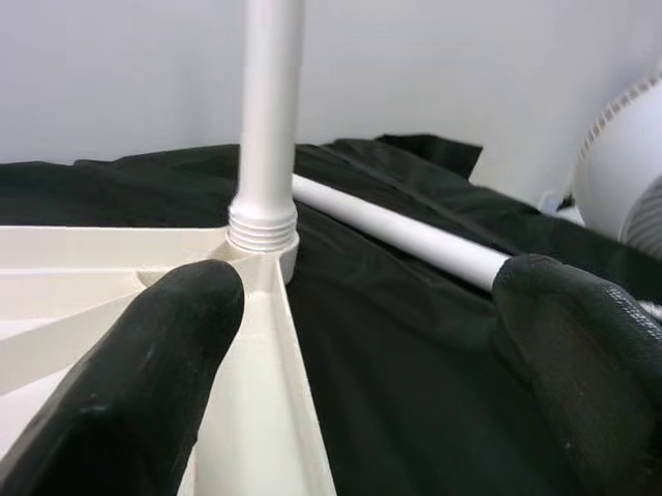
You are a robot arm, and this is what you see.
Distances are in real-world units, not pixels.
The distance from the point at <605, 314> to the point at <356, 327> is 242 mm.
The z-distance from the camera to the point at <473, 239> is 412 mm.
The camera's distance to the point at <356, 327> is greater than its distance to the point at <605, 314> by 236 mm.
